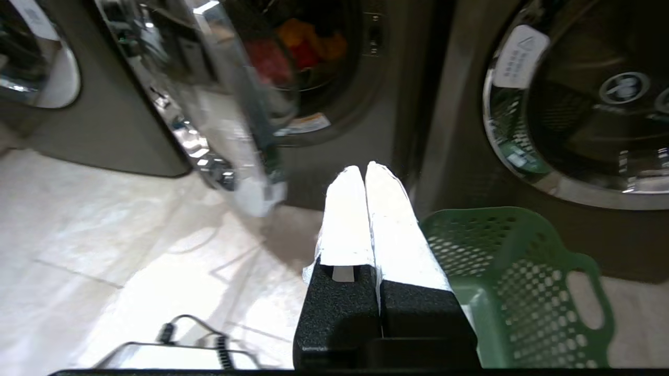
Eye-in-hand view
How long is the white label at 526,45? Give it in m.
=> 0.092 metres
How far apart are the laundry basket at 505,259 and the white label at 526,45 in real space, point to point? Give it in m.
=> 0.490 metres
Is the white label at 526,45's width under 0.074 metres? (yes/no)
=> yes
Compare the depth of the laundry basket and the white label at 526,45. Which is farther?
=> the laundry basket
